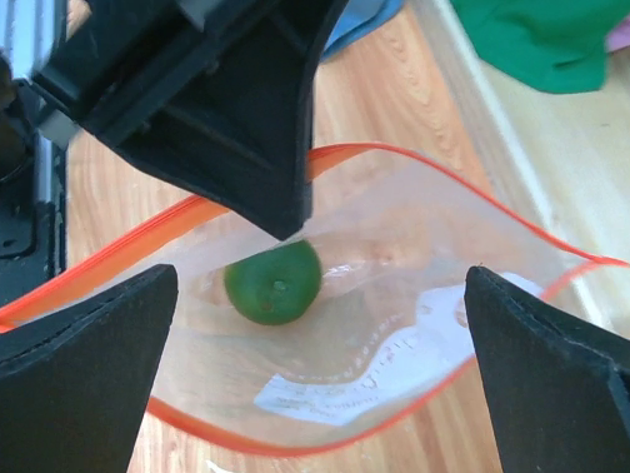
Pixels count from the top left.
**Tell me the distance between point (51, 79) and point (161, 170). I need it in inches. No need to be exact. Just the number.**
2

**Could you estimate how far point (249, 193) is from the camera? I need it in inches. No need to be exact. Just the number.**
7

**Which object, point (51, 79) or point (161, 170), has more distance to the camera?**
point (161, 170)

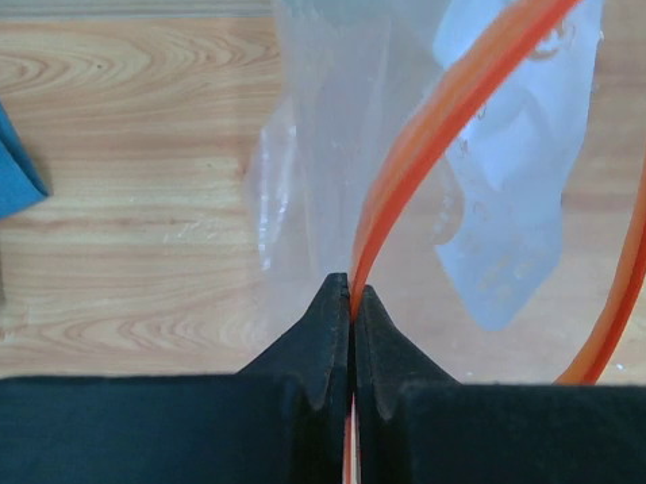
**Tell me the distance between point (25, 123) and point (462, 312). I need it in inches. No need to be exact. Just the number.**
15

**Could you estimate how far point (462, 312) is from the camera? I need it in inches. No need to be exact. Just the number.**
15

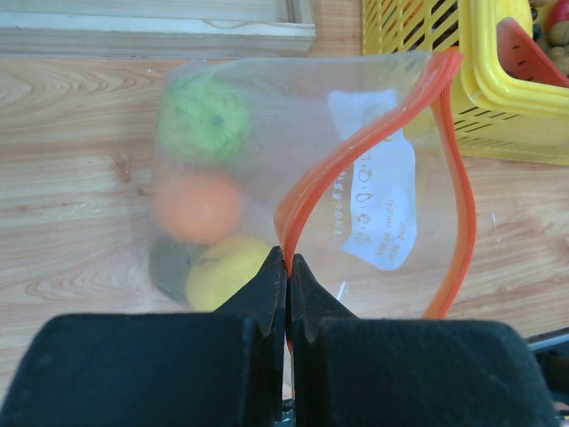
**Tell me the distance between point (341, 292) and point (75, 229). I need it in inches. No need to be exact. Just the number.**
12

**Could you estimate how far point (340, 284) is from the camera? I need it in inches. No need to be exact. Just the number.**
17

